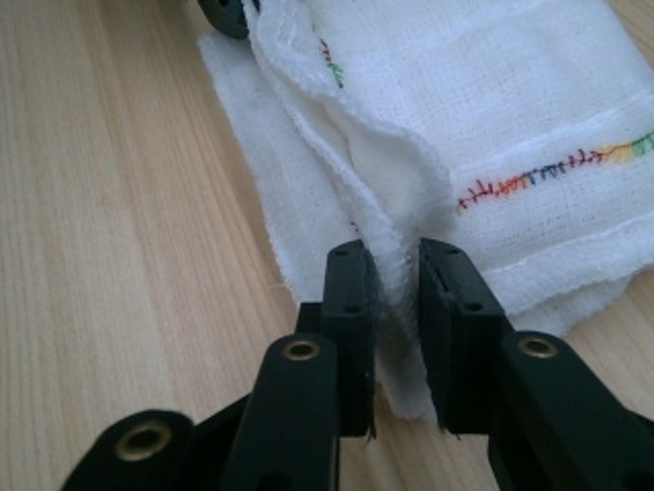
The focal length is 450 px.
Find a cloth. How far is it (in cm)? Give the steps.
Pixel: (471, 123)
Edges: (273, 245), (628, 39)
Span in pixels = sqrt((628 - 273)**2 + (245 - 39)**2) = 410 px
Real span ~ 11.8 cm
Depth = focal length * real span / span in pixels = 450 * 11.8 / 410 = 13.0 cm
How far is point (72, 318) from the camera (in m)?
0.12
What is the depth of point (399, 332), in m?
0.09
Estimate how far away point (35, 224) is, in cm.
13.8
